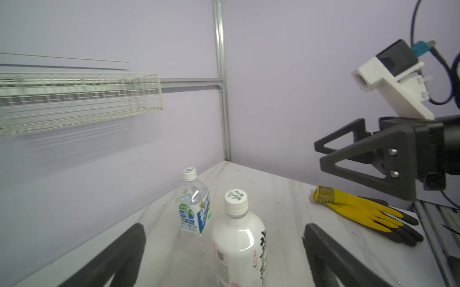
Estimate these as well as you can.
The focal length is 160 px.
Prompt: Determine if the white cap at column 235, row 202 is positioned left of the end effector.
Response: no

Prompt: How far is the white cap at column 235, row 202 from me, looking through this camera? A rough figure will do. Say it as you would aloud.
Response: twenty centimetres

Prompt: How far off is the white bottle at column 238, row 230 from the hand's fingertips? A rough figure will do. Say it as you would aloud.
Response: twelve centimetres

